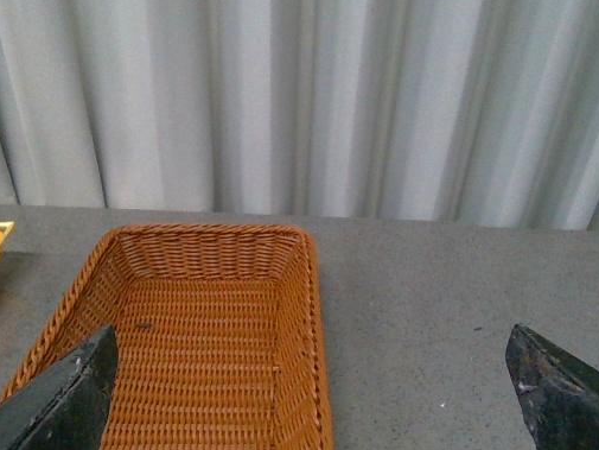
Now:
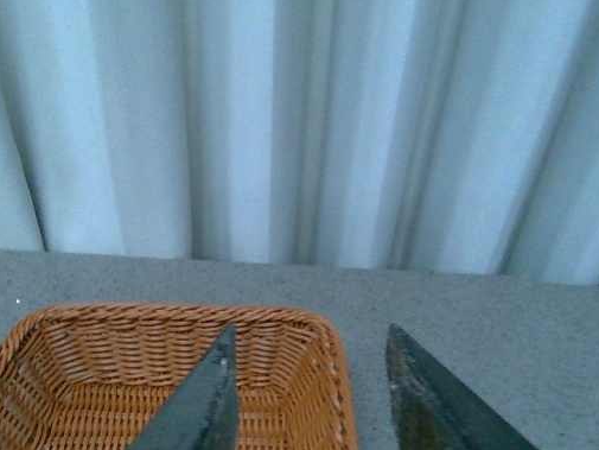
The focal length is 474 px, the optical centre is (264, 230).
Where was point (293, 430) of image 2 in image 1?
[283, 299]
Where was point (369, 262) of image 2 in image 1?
[345, 213]
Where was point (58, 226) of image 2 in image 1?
[116, 187]
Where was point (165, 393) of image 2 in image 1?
[199, 282]
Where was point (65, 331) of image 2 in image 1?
[134, 241]
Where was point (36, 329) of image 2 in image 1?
[115, 239]
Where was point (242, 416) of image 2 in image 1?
[250, 292]
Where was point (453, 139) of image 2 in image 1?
[403, 118]
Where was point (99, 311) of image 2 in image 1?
[155, 228]
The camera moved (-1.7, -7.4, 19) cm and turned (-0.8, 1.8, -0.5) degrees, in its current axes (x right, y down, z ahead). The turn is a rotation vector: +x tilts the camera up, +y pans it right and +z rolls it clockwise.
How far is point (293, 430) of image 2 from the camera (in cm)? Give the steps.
In image 1: (283, 299)
Lens distortion: small
With the camera's turn undone = (283, 299) rotated by (0.8, -1.8, 0.5) degrees = (268, 292)
Shift in y = 292 − 430 = -138 px
Pixels from centre = 292 − 230 = 62 px
Depth = (focal length × move down − pixels from centre × move ahead) ÷ shift = (474 × (-7.4) − 62 × 19) ÷ (-138) = (-3507.6 − 1178) ÷ (-138) = -4685.6 ÷ (-138) = 34.0 cm
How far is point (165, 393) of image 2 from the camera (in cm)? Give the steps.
In image 1: (199, 282)
Lens distortion: small
With the camera's turn undone = (199, 282) rotated by (0.8, -1.8, 0.5) degrees = (183, 275)
Shift in y = 275 − 393 = -118 px
Pixels from centre = 275 − 230 = 45 px
Depth = (focal length × move down − pixels from centre × move ahead) ÷ shift = (474 × (-7.4) − 45 × 19) ÷ (-118) = (-3507.6 − 855) ÷ (-118) = -4362.6 ÷ (-118) = 37.0 cm
